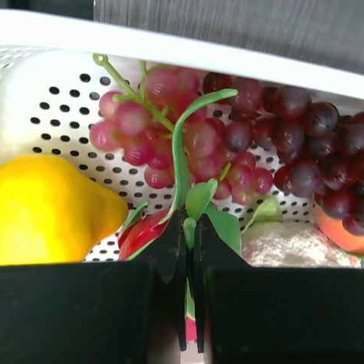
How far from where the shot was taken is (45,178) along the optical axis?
171 mm

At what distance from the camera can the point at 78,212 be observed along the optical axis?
17.8 cm

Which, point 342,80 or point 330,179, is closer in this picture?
point 342,80

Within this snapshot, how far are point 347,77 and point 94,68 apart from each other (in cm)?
14.0

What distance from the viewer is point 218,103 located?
0.594 ft

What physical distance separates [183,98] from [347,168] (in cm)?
10.4

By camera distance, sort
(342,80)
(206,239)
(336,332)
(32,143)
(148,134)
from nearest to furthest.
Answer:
(336,332)
(206,239)
(342,80)
(148,134)
(32,143)

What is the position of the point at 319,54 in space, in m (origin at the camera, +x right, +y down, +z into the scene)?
(0.098, -0.090, 0.204)

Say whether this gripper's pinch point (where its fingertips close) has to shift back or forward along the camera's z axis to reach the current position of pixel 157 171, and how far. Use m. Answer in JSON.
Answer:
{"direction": "forward", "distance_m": 0.029}

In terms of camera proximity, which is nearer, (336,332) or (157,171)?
(336,332)

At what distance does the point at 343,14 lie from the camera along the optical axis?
19.1 cm

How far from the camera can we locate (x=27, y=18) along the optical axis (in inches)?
3.85

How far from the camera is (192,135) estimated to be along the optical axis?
0.159 metres

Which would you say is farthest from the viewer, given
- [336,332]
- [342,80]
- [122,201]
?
[122,201]

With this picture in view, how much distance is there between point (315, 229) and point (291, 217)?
3.5 cm

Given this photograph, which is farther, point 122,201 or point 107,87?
point 122,201

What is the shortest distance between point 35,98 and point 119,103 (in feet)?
0.216

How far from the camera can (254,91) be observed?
0.543ft

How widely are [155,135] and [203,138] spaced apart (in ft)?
0.087

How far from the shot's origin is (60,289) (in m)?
0.034

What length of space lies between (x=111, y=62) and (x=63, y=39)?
0.241 feet

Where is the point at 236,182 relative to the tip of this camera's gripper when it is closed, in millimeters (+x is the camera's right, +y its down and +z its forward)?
(30, -18, 42)

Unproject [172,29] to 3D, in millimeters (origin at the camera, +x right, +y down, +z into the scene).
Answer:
(-6, -94, 182)

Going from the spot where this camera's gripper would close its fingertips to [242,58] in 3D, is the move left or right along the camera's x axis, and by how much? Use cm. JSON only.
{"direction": "right", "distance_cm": 1.8}

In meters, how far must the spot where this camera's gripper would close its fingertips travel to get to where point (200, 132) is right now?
0.046

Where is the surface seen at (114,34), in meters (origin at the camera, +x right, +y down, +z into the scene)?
(-0.023, -0.051, 0.103)

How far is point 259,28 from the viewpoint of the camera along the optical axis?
0.620ft
